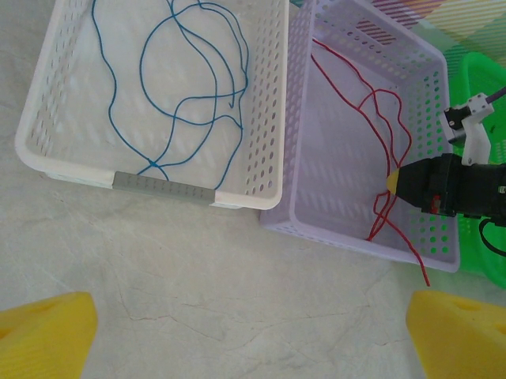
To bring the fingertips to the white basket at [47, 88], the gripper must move 16 cm to the left, 4 cm up and 18 cm forward.
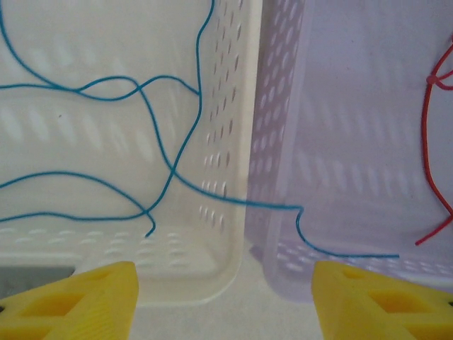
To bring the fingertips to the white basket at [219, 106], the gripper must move 0 cm to the left, 4 cm up and 9 cm forward.
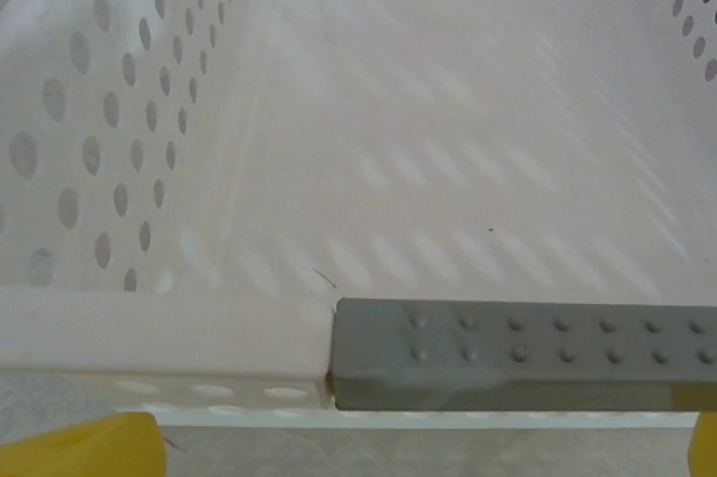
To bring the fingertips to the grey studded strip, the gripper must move 2 cm to the right, 3 cm up and 1 cm back.
